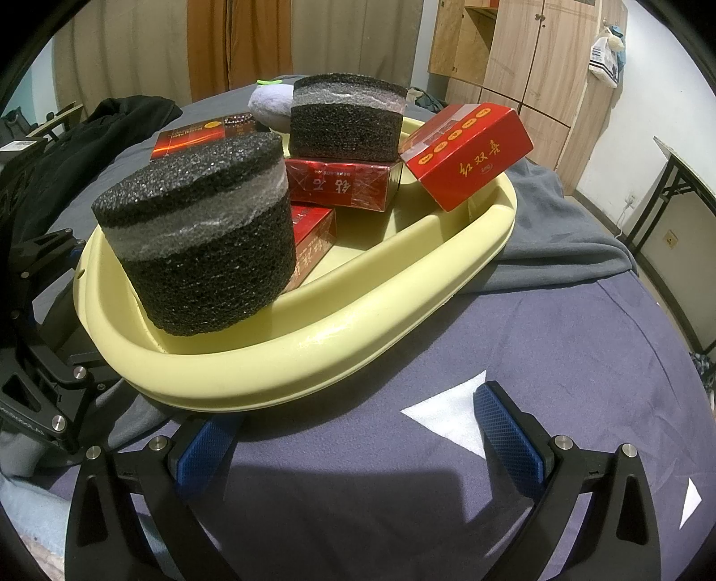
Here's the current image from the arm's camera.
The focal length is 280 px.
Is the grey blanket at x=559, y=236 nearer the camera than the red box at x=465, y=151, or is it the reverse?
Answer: the red box
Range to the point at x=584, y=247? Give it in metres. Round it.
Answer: 0.18m
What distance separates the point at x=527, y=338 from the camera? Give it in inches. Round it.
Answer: 6in
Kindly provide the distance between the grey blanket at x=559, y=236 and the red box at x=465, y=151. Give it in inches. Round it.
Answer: 6in
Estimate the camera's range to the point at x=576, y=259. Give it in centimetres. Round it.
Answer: 19cm
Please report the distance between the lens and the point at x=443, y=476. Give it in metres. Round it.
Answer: 0.10m
